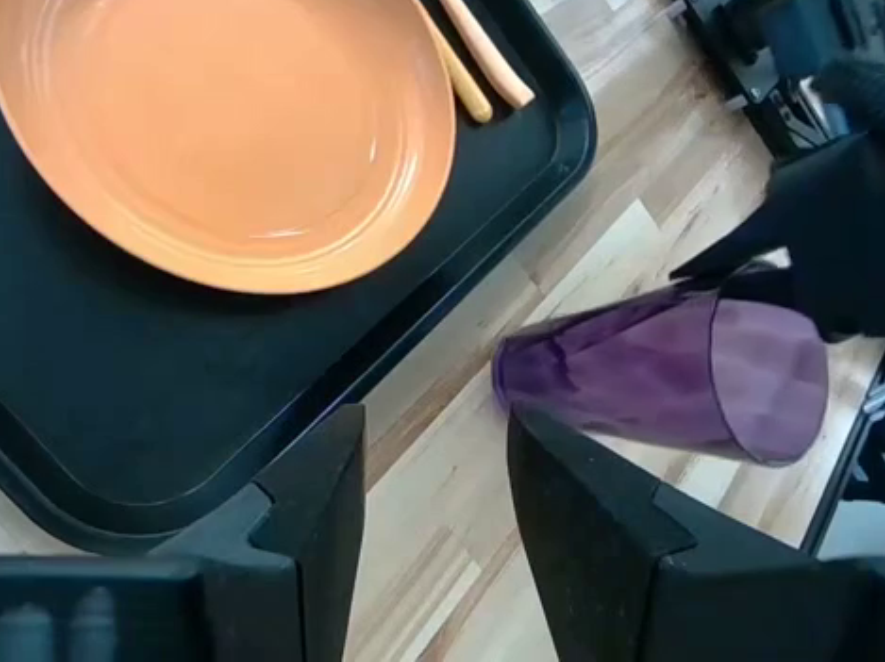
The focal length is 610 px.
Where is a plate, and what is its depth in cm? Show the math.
Position in the image: (231, 115)
Edges: (17, 138), (453, 138)
Size in the image = 453 - 17 = 436 px
Real size ≈ 23.4 cm
Depth = focal length · real size / size in the image = 610 · 23.4 / 436 = 32.7 cm
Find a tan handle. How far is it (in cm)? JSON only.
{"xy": [504, 78], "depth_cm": 43.6}
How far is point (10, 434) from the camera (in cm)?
26.8
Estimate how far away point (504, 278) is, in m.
0.422
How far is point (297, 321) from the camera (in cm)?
34.5
